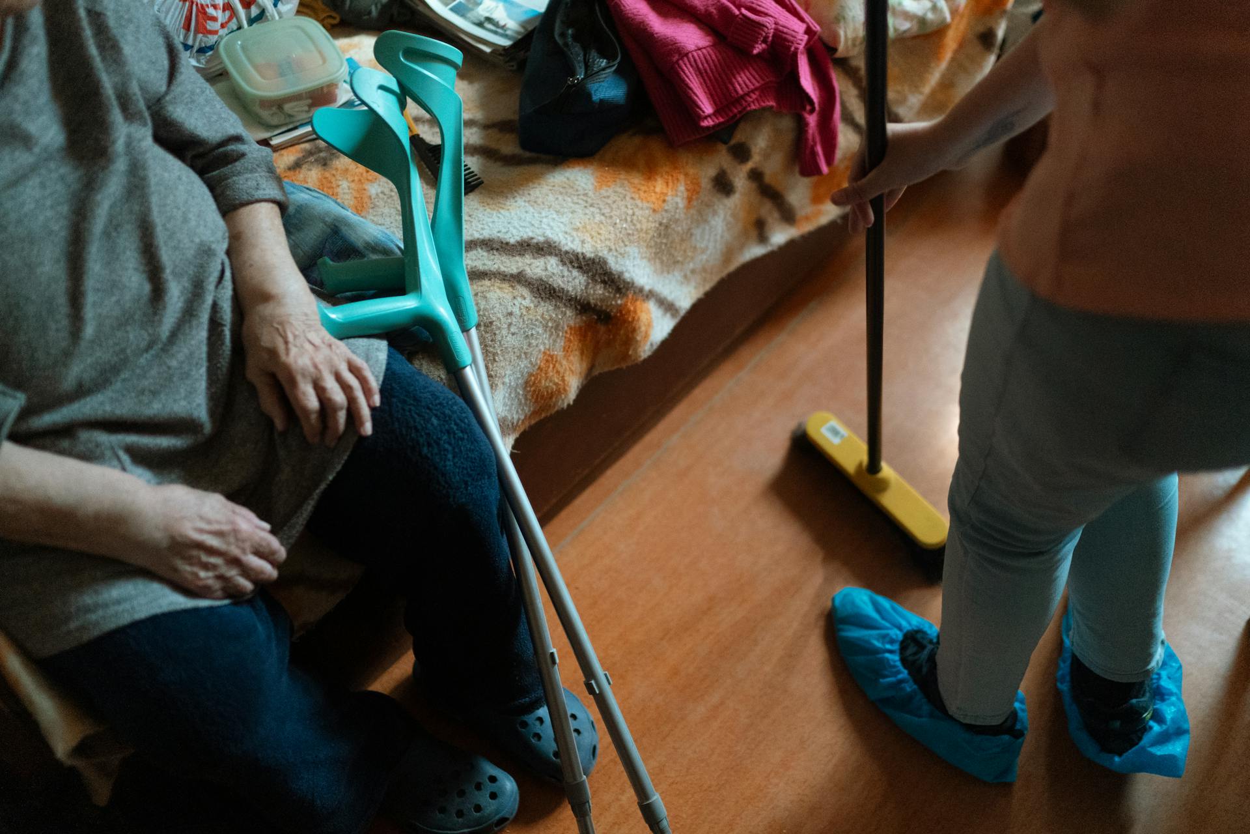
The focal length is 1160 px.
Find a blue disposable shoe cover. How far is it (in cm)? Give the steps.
Location: (902, 693)
Endpoints: (834, 598), (1006, 780)
Span in the image = sqrt((1006 - 834)^2 + (780 - 598)^2) = 250 px
Real span: about 29.3 cm
Distance = focal length * real span / span in the image = 1160 * 29.3 / 250 = 136.0 cm
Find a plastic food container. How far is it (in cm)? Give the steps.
Location: (284, 69)
Endpoints: (221, 57), (346, 77)
Span in the image = sqrt((346 - 221)^2 + (77 - 57)^2) = 127 px
Real span: about 16.1 cm
Distance = focal length * real span / span in the image = 1160 * 16.1 / 127 = 147.1 cm
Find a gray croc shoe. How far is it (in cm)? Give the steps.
Location: (540, 737)
Endpoints: (461, 717), (597, 745)
Span in the image = sqrt((597 - 461)^2 + (745 - 717)^2) = 139 px
Real span: about 15.6 cm
Distance = focal length * real span / span in the image = 1160 * 15.6 / 139 = 130.2 cm
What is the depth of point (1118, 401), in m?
0.836
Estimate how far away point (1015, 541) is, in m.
1.025
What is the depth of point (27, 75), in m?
1.053
